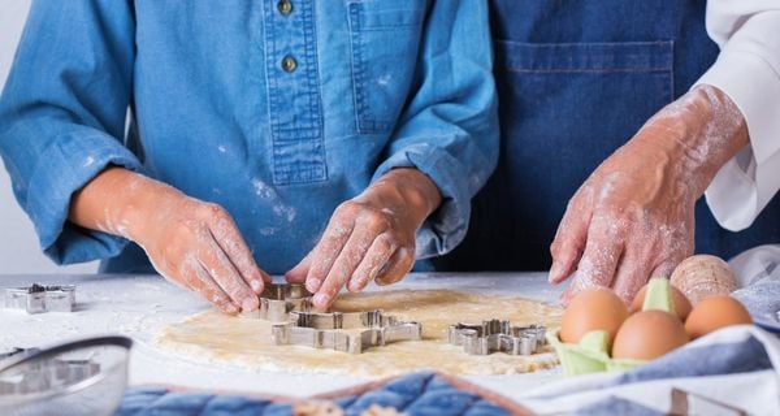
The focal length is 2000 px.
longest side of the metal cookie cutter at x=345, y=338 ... 13cm
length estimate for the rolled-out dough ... 34cm
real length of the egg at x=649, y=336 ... 5cm
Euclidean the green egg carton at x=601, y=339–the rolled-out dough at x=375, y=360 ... 29cm
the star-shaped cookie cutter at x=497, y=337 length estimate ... 8cm
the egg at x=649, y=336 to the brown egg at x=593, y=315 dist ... 5cm
